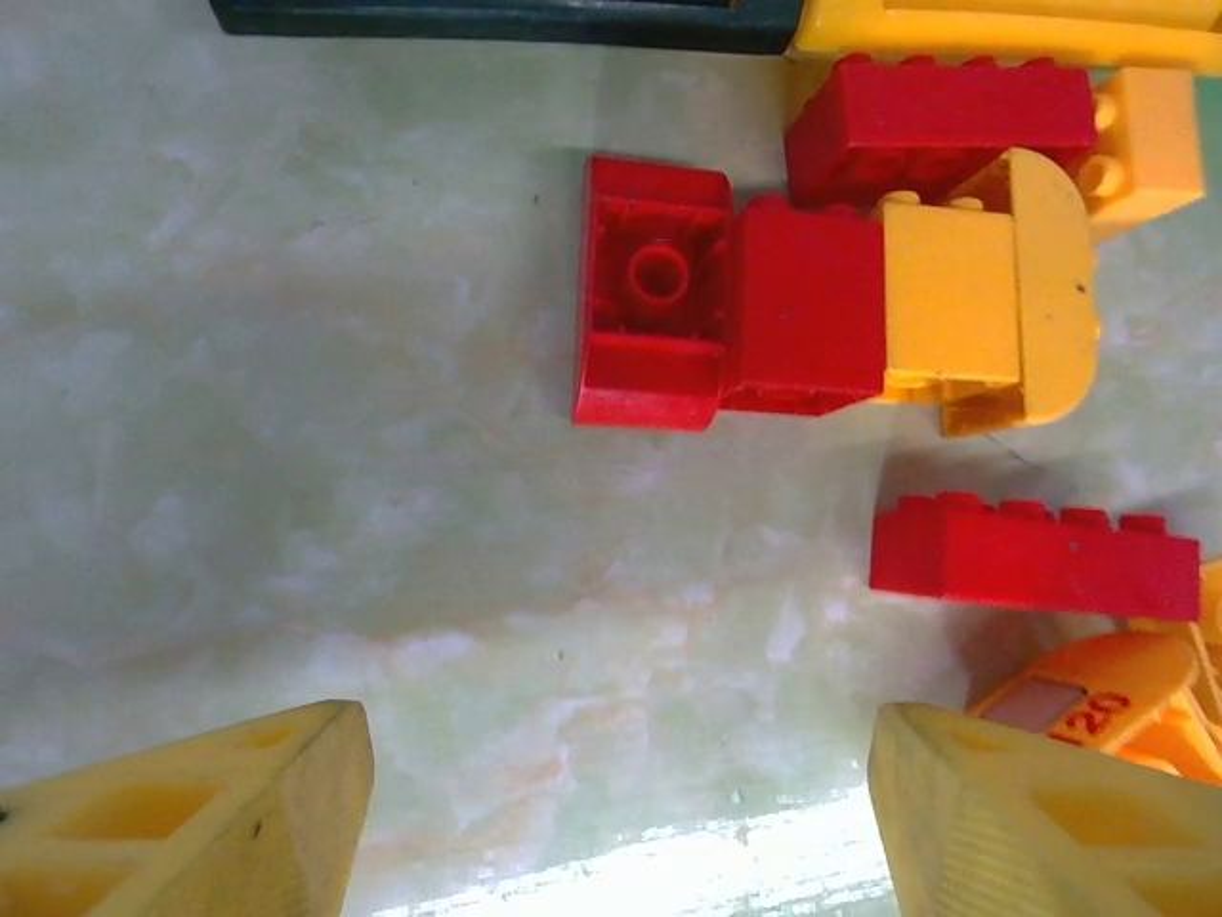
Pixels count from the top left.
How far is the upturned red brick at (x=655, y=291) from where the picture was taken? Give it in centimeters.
16.6 centimeters

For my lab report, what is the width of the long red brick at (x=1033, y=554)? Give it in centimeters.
2.3 centimeters

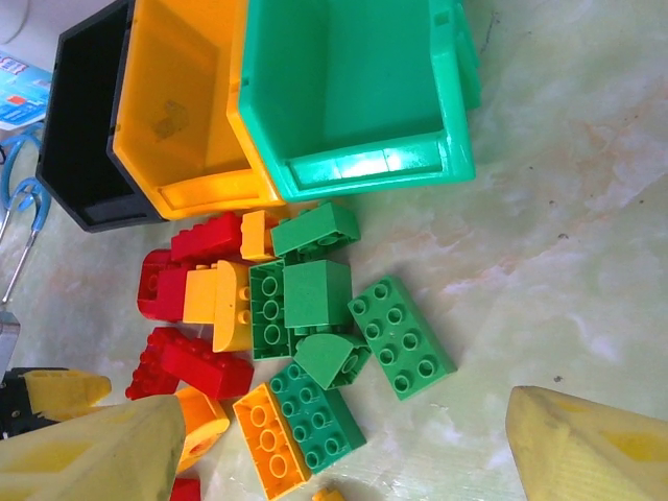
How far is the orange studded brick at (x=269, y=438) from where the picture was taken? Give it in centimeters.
25.9 centimeters

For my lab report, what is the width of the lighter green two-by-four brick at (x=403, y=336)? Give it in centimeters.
3.5 centimeters

